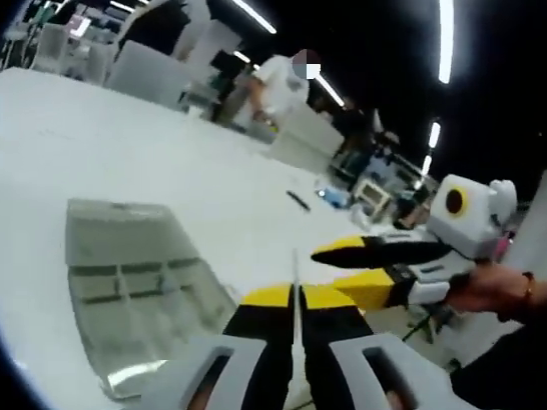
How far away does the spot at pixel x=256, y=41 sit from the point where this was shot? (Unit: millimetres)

3653 mm

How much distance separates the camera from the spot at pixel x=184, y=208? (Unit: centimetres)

37.7 cm

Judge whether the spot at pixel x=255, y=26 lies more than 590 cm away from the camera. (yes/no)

No

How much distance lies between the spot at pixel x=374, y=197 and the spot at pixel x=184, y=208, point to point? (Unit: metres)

1.111 m

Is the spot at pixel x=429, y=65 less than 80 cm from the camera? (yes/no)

No

